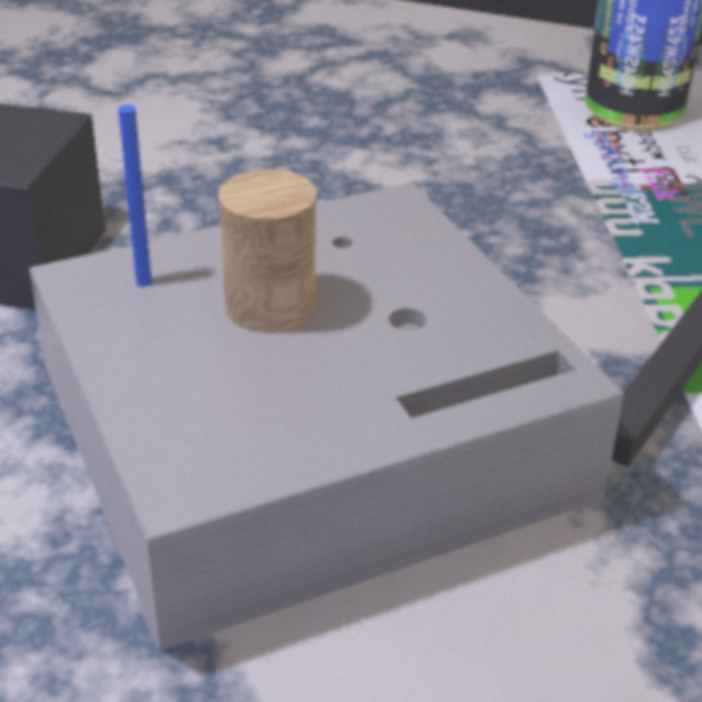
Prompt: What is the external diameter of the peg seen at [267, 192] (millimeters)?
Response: 32

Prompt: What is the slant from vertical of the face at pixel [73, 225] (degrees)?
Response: 0

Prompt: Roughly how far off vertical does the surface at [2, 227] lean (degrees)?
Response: 0

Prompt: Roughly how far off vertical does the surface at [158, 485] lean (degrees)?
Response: 90

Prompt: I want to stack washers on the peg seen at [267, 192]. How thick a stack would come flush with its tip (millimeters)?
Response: 45

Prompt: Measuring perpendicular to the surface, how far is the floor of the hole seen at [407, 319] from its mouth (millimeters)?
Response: 7

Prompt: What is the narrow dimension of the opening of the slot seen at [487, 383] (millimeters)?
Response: 11

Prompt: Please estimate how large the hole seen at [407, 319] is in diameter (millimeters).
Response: 13

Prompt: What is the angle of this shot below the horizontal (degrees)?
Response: 38

